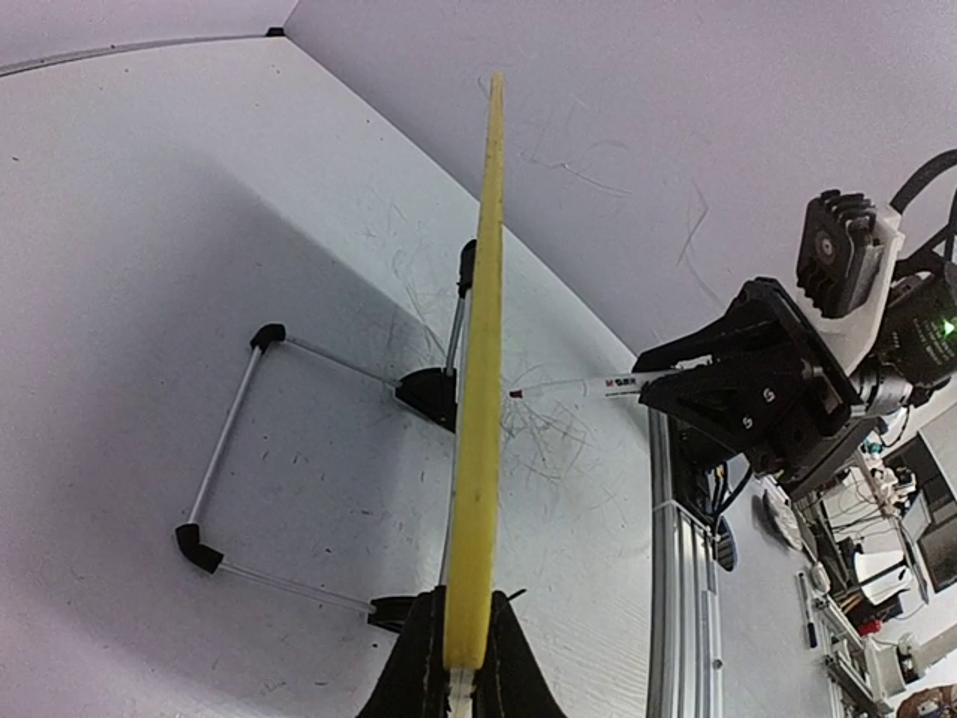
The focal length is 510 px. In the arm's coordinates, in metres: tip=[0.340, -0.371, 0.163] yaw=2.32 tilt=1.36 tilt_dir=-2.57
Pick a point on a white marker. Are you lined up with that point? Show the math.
White marker: at (622, 385)
Where the gripper would land if lowered vertically: (242, 681)
Error right in the image ~ 0.089 m
Error up in the image ~ 0.119 m
Image right, in the arm's axes = (cos(yaw), sin(yaw)) = (cos(2.32), sin(2.32)) = (-0.681, 0.732)
Image up, in the arm's axes = (-sin(yaw), cos(yaw)) = (-0.732, -0.681)
Move = error right * image right + error up * image up = 0.089 * (-0.681, 0.732) + 0.119 * (-0.732, -0.681) = (-0.148, -0.016) m
Target = tip + move = (0.340, -0.371) + (-0.148, -0.016) = (0.192, -0.387) m
Length of the move = sqrt((-0.148)**2 + (-0.016)**2) = 0.149 m
Lined up (within 0.02 m)? 0.149 >= 0.02, so no
